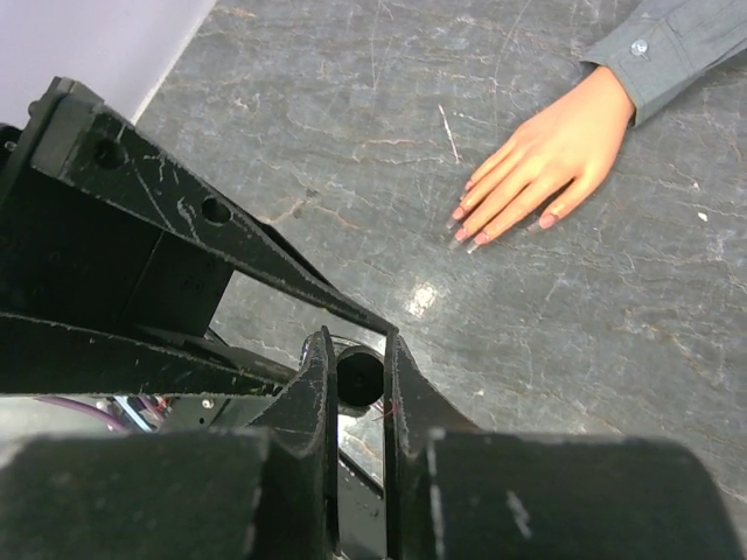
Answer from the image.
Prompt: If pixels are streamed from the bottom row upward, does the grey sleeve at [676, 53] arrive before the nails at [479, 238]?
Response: no

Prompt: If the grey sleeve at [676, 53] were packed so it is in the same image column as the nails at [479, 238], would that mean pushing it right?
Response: no

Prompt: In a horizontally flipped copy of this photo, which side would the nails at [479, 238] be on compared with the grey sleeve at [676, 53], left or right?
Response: right

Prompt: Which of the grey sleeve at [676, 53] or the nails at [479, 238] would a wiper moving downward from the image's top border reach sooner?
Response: the grey sleeve

